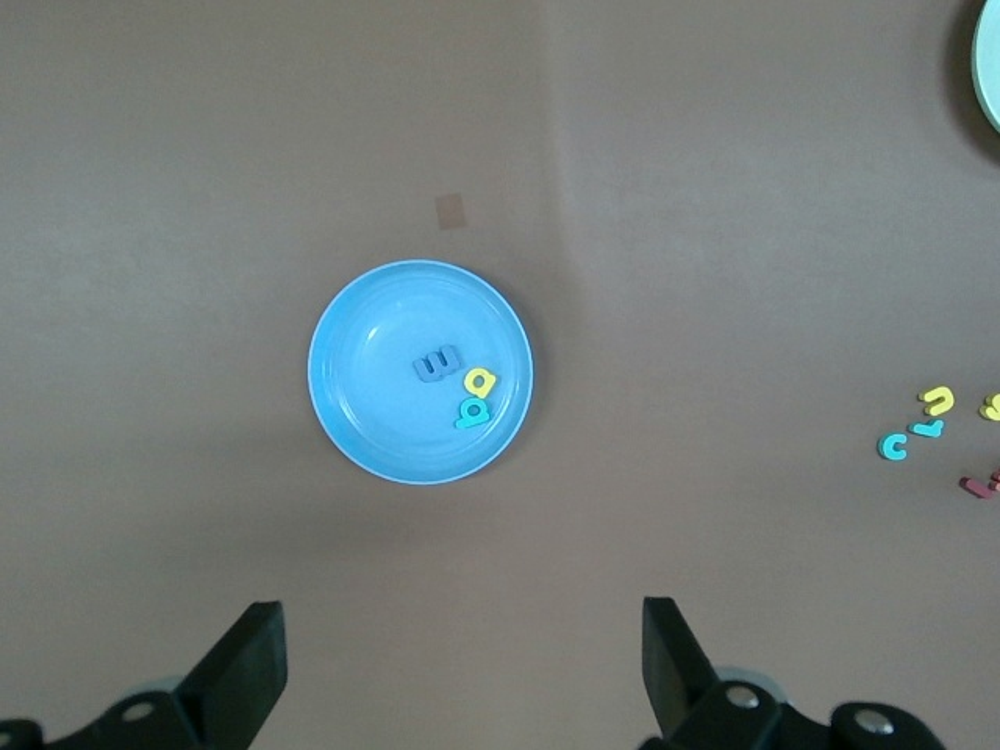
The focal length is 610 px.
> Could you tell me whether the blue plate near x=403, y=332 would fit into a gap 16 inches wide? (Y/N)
Y.
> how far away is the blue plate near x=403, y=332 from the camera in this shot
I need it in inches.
Roughly 22 inches.
